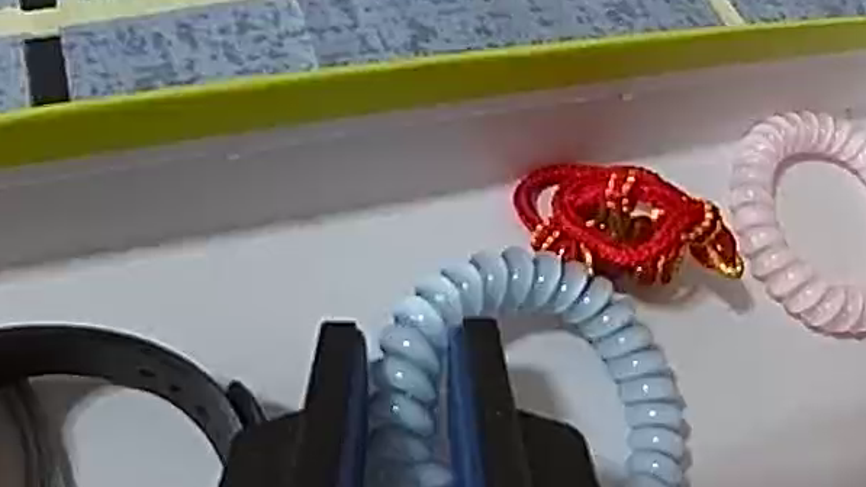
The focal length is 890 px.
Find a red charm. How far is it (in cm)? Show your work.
Location: (620, 218)
Edge pixels: (520, 220), (729, 227)
Size in pixels = √((729 - 520)² + (227 - 220)²) = 209 px
Physical size ≈ 3.6 cm
Distance from the camera = focal length · physical size / size in pixels = 890 · 3.6 / 209 = 15.3 cm
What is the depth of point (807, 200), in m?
0.173
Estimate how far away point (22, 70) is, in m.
0.151
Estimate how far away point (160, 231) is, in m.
0.133
